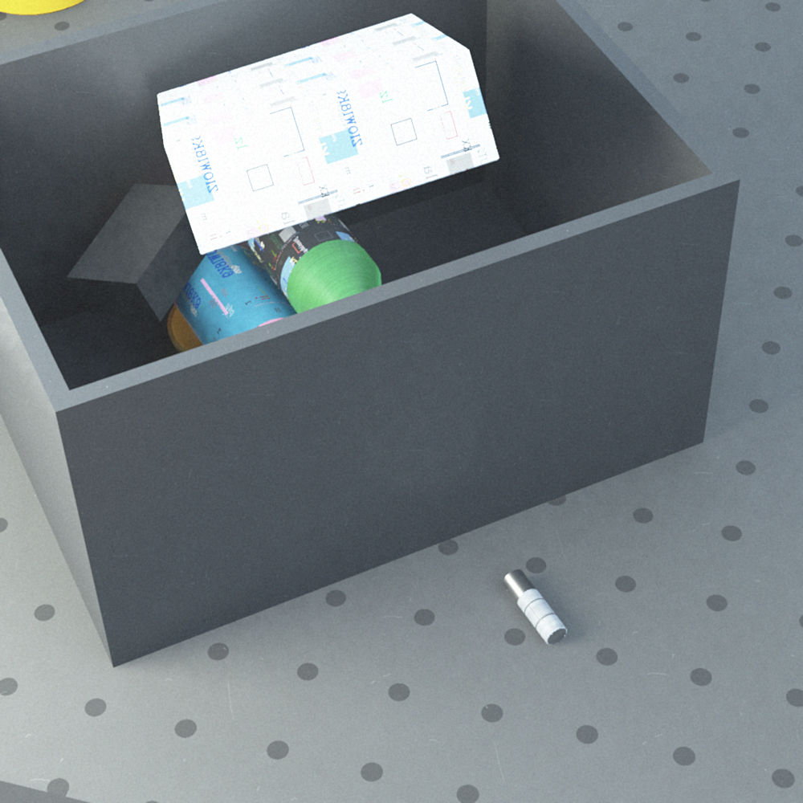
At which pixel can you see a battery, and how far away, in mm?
(535,607), 1122 mm

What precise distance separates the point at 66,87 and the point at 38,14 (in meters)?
0.401

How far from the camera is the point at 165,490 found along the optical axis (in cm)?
103.1

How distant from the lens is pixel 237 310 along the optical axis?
117.2cm

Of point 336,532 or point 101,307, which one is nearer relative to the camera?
point 336,532

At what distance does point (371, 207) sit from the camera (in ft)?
4.492

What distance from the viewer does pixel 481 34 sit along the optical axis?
51.34 inches

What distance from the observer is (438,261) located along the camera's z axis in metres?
1.344

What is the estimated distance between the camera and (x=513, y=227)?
4.482 feet

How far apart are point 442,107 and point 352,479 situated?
0.220m

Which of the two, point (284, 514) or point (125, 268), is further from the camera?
point (125, 268)

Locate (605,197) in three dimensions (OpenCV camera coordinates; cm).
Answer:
(12.9, -13.0, 121.4)

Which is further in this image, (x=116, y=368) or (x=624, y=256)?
(x=116, y=368)

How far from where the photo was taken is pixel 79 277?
119.4cm

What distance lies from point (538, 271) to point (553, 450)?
0.156 meters

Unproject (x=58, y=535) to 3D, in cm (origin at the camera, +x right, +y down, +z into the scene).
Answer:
(-20.9, 8.1, 116.1)

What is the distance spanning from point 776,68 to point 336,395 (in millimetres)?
614

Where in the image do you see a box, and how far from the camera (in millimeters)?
[324,129], 1020 millimeters

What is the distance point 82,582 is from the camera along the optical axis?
3.670 ft
